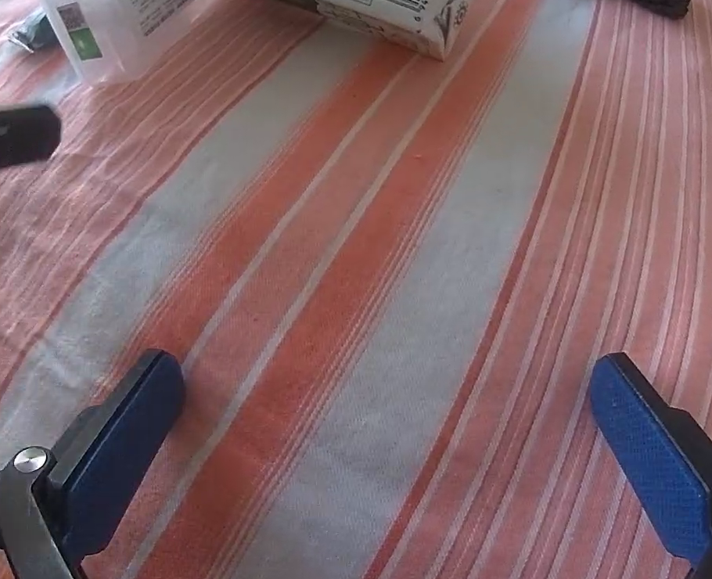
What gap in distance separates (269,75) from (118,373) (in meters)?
0.120

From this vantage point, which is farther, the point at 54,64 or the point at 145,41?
the point at 54,64

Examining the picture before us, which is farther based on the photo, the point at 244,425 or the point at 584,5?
the point at 584,5

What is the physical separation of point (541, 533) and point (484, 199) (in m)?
0.093

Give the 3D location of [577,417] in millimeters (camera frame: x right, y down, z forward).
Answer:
(52, 32, 104)

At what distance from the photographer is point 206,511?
0.100 meters

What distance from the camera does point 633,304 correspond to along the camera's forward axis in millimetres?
114

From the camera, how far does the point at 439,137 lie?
14.9 cm

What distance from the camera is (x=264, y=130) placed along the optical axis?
154 millimetres

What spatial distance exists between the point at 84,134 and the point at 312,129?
9.2 cm

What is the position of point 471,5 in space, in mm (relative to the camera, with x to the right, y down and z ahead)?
(52, -128, 188)

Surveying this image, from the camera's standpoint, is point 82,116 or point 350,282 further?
point 82,116

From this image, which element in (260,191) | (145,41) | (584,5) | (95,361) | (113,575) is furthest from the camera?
(584,5)

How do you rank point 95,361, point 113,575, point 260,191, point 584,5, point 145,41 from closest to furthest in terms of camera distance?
point 113,575
point 95,361
point 260,191
point 145,41
point 584,5

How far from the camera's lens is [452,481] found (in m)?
0.101

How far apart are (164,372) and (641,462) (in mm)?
104

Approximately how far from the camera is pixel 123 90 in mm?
170

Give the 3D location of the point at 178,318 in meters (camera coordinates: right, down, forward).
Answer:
(-0.047, 0.009, 0.123)

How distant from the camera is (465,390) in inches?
4.37

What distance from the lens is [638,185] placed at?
0.433 ft

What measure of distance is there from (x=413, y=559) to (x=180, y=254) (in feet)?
0.330

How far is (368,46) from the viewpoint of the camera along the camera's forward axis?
175 mm
